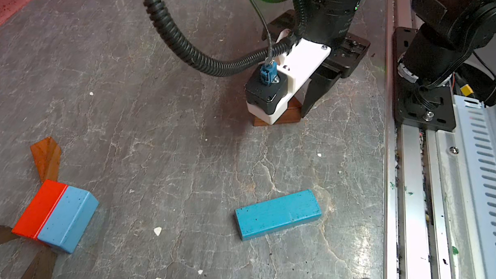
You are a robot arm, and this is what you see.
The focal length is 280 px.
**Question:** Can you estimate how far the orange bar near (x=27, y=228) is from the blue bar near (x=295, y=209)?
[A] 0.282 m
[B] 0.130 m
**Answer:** A

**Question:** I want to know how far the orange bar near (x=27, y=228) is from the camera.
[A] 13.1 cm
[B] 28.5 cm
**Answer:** B

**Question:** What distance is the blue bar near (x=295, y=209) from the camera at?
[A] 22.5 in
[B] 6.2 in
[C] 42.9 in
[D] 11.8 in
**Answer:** D

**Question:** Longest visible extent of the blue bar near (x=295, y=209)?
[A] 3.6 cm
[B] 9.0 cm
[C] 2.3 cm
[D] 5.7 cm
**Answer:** B

